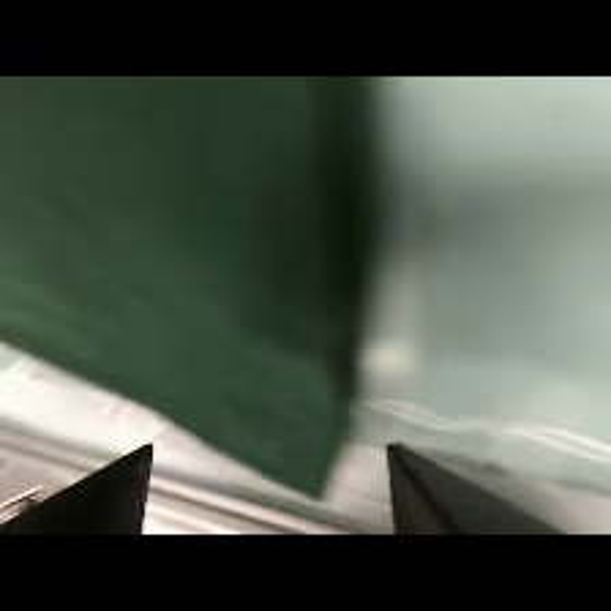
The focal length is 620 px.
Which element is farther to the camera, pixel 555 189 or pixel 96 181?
pixel 96 181

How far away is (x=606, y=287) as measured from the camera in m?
0.127

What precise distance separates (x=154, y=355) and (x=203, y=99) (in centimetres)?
11.5

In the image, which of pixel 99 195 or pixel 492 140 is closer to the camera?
pixel 492 140

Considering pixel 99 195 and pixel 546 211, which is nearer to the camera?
pixel 546 211

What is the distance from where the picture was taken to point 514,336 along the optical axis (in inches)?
5.78

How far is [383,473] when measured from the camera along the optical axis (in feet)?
0.737

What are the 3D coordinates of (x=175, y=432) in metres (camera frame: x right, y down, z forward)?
(-0.039, 0.041, 0.273)

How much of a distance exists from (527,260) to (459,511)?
0.059m

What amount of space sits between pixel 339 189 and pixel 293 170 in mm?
11

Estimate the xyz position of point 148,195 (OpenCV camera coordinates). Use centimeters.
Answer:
(-3.0, -3.8, 16.2)

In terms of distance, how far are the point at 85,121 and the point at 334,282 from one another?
0.238ft

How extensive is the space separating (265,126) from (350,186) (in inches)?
0.86

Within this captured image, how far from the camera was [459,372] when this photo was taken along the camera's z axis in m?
0.165

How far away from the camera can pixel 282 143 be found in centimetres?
13.2

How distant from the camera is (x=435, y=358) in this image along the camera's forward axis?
0.165m

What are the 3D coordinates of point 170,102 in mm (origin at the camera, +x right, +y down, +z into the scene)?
(-21, -52, 136)

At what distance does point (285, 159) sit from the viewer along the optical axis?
135 mm

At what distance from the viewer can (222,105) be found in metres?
0.131

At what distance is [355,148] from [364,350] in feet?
0.213

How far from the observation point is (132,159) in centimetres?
15.5
